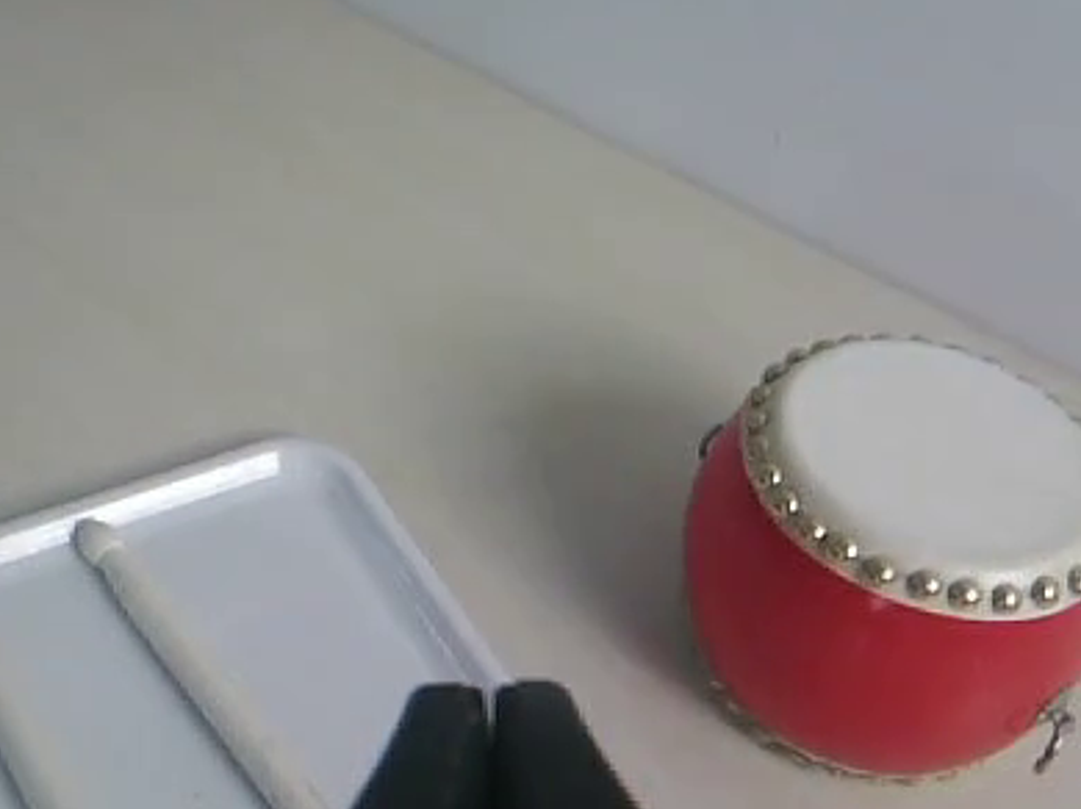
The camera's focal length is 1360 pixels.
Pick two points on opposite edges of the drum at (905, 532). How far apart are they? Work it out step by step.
Real size ≈ 14.5 cm
Opposite edges: (859, 775), (941, 345)
Size in pixels = sqrt((941 - 859)^2 + (775 - 345)^2) = 438 px
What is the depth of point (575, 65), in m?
0.716
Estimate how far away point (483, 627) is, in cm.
49.0
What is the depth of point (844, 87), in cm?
61.9
